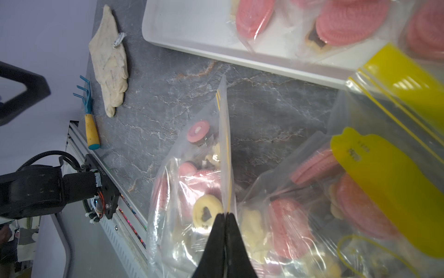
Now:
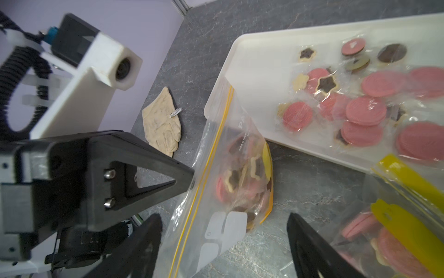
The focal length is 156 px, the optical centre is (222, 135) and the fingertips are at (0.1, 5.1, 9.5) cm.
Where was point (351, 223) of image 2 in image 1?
[304, 164]
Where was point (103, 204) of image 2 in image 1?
out of view
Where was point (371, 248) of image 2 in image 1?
[326, 198]
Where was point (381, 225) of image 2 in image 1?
[342, 169]
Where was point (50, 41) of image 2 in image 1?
out of view
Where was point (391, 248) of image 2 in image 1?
[351, 199]
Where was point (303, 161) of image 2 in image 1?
[261, 84]
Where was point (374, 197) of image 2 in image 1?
[343, 125]
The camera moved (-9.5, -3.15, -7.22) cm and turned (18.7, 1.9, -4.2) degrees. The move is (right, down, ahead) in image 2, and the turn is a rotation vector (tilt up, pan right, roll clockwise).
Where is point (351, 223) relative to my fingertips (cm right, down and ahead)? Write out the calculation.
In image 1: (304, 164)
Lens distortion: small
With the camera's turn undone = (304, 164) rotated by (-18.7, -1.9, 4.2) degrees = (303, 228)
Shift in x = 303 − 351 = -48 px
Pixels from centre = 303 − 222 = 81 px
Depth = (focal length × move right − pixels from centre × move ahead) ÷ shift = (156 × (-9.5) − 81 × (-7.22)) ÷ (-48) = (-1482 − (-584.82)) ÷ (-48) = -897.18 ÷ (-48) = 18.7 cm
Right of the camera ≈ 15.5 cm
Down from the camera ≈ 9.9 cm
From the fingertips = (right, down, depth) − fingertips = (15.5, 9.9, 18.7) − (0.1, 5.1, 9.5) = (15.4, 4.8, 9.2) cm
If I closed now, would that point be between the fingertips? no
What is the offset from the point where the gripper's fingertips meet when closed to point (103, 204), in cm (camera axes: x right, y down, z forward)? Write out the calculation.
In image 1: out of view, so can't triangulate
Estimated depth ≈ 10.6 cm
Right of the camera ≈ -8.2 cm
Down from the camera ≈ 4.4 cm
From the fingertips = (right, down, depth) − fingertips = (-8.2, 4.4, 10.6) − (0.1, 5.1, 9.5) = (-8.3, -0.7, 1.1) cm
If I closed now, would that point be between the fingertips? no
